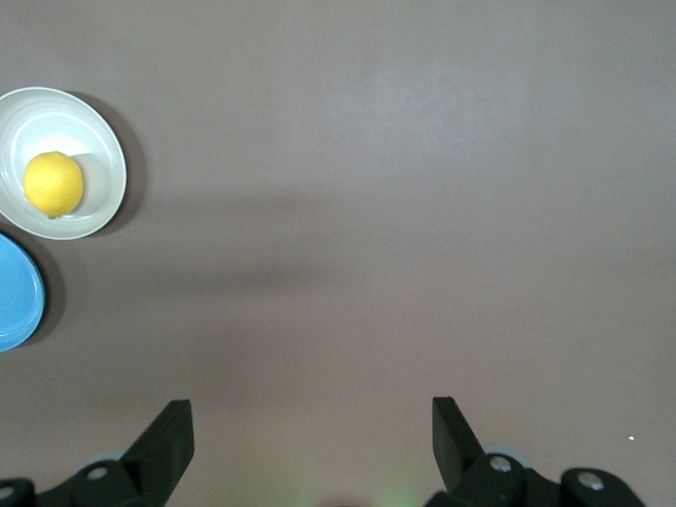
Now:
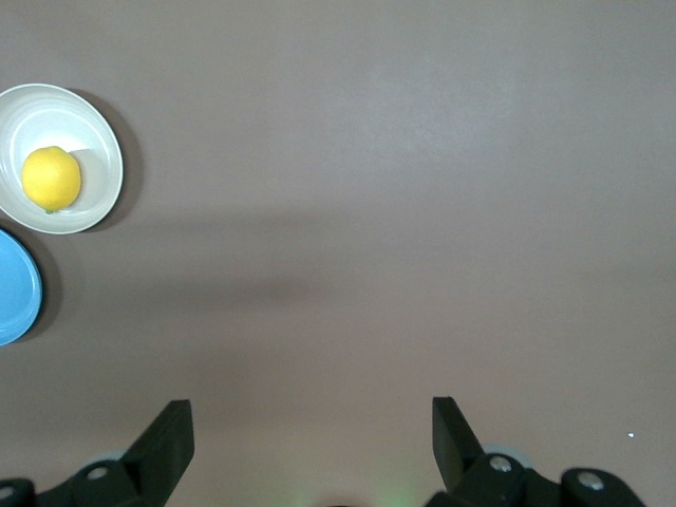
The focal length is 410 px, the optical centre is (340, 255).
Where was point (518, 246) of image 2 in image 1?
[523, 252]
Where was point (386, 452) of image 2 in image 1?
[389, 453]
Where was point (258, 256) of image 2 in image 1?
[263, 261]
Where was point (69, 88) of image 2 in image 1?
[69, 91]
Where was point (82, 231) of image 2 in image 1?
[86, 236]
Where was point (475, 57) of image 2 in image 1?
[485, 62]
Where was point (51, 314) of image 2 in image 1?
[54, 317]
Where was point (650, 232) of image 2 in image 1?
[655, 239]
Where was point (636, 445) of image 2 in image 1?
[637, 446]
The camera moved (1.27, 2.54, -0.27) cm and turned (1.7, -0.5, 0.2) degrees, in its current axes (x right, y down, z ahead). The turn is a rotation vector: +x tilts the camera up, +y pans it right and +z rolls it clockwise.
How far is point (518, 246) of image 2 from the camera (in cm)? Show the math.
In image 1: (523, 252)
Lens distortion: small
With the camera's turn undone = (523, 252) rotated by (-1.7, 0.5, -0.2) degrees = (527, 264)
Shift in y = 264 - 246 = 18 px
Pixels from centre = 264 - 255 = 9 px
Depth = (focal length * move down - pixels from centre * move ahead) / shift = (410 * 2.54 - 9 * (-0.27)) / 18 = (1041.4 - (-2.43)) / 18 = 1043.83 / 18 = 58.0 cm
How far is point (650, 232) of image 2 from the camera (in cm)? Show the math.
In image 1: (655, 239)
Lens distortion: small
With the camera's turn undone = (655, 239) rotated by (-1.7, 0.5, -0.2) degrees = (660, 250)
Shift in y = 250 - 232 = 18 px
Pixels from centre = 250 - 255 = -5 px
Depth = (focal length * move down - pixels from centre * move ahead) / shift = (410 * 2.54 - (-5) * (-0.27)) / 18 = (1041.4 - 1.35) / 18 = 1040.05 / 18 = 57.8 cm
